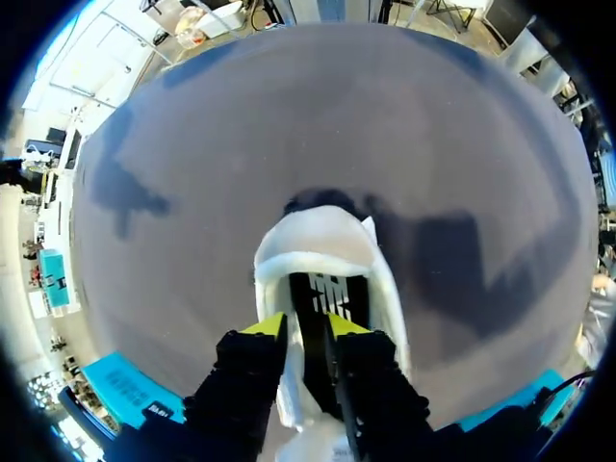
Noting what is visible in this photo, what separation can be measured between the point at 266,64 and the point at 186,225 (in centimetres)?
23.3

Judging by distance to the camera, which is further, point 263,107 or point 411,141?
point 263,107

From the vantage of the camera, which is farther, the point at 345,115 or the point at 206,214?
the point at 206,214

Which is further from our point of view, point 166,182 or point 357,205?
point 166,182

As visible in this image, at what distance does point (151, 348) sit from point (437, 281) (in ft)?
1.472

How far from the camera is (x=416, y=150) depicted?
169mm

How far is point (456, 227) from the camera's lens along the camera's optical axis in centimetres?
16.5

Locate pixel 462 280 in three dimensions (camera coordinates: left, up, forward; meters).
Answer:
(-0.165, -0.047, 0.165)

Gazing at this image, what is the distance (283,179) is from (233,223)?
6.9 centimetres

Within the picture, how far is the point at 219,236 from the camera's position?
207 millimetres

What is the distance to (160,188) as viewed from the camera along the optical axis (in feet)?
0.730

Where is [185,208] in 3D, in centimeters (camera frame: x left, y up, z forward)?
(14.7, 3.3, 21.4)

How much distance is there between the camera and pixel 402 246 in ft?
0.577

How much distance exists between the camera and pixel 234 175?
201 millimetres

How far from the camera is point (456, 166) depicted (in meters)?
0.162

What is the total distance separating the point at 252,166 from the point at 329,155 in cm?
7.9

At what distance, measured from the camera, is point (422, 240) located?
0.172 m
